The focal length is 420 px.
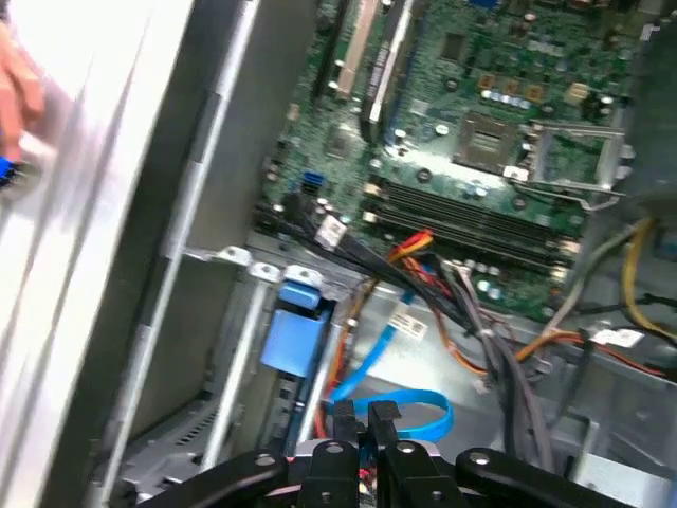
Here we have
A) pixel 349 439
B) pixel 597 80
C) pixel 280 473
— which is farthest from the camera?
pixel 597 80

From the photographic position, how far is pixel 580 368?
0.794 ft

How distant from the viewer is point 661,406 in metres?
0.18

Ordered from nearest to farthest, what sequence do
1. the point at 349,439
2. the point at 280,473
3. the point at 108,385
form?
the point at 280,473
the point at 349,439
the point at 108,385

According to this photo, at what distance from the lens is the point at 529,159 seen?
1.037 feet

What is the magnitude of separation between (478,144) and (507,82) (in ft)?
0.17

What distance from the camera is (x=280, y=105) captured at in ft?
1.05

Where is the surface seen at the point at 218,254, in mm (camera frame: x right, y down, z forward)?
(-54, -2, 195)

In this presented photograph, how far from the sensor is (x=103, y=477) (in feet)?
0.61

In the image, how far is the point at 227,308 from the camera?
0.35 m

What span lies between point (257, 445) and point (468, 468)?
0.12 m

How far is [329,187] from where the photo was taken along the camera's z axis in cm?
33.3

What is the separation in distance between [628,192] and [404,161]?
0.15 metres

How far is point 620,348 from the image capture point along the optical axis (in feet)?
0.75

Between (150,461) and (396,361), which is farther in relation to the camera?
(396,361)

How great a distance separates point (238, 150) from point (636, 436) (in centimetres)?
25.8

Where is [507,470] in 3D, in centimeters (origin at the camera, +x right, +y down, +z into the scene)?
(4.2, 5.2, 10.3)

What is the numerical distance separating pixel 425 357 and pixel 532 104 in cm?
21.4

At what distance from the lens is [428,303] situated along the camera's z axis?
0.886ft

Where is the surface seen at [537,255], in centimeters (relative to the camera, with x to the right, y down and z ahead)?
(14.8, -0.2, 30.7)

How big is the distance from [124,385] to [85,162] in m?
0.27

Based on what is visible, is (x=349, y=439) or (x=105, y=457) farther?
(x=105, y=457)

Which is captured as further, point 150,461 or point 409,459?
point 150,461
